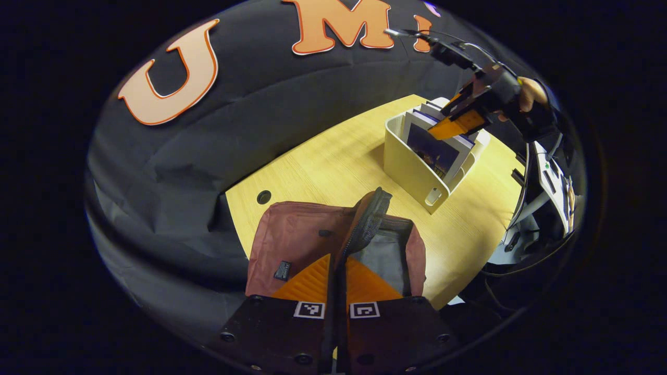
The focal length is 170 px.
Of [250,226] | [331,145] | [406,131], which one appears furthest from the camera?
[331,145]

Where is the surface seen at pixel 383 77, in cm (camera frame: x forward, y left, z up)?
(50.8, -21.0, 52.7)

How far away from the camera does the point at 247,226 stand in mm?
480

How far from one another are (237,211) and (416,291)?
592 millimetres

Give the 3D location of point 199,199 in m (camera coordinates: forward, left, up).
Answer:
(0.474, 0.491, -0.035)

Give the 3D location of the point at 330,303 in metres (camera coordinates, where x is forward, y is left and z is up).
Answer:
(0.070, 0.001, -0.068)

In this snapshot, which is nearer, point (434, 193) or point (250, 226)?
point (434, 193)

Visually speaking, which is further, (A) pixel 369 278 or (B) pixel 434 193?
(B) pixel 434 193

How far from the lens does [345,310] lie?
65mm

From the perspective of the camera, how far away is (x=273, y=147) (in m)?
0.553

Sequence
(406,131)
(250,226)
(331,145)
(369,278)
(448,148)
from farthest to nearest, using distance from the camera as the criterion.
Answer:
(331,145), (250,226), (406,131), (448,148), (369,278)

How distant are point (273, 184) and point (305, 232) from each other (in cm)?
28.7

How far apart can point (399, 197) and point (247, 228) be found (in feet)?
1.591

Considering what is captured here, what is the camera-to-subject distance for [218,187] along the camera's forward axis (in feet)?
1.714

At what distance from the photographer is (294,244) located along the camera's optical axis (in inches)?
13.20

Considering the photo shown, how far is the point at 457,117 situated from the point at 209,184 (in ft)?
2.303

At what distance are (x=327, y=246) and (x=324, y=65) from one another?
1.822ft

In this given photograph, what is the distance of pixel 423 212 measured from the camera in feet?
1.375

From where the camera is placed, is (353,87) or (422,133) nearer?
(422,133)

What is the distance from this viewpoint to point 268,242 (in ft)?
1.060

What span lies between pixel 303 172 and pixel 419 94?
0.901 meters

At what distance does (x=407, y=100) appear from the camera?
0.750 m

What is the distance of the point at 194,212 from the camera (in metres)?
0.445
